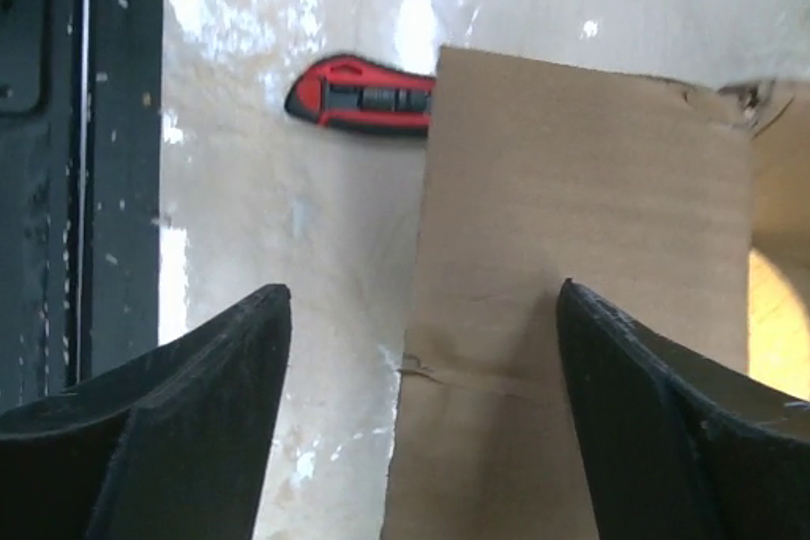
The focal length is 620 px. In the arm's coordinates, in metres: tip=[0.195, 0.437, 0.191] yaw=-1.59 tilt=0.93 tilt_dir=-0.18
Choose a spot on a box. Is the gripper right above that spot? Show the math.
Box: at (744, 217)
Where the gripper would land: (420, 296)
Offset right in the image: about 0.091 m
Offset up in the image: about 0.021 m
Image right, in the arm's axes = (cos(yaw), sin(yaw)) = (cos(-1.59), sin(-1.59)) = (-0.019, -1.000)
Image up, in the arm's axes = (-sin(yaw), cos(yaw)) = (1.000, -0.019)
Move = offset right * image right + offset up * image up = 0.091 * (-0.019, -1.000) + 0.021 * (1.000, -0.019) = (0.019, -0.091) m
Target = tip + move = (0.195, 0.437) + (0.019, -0.091) = (0.214, 0.346) m
Length of the move = sqrt(0.019^2 + (-0.091)^2) = 0.093 m
Lined up (within 0.02 m)? 0.093 >= 0.02, so no
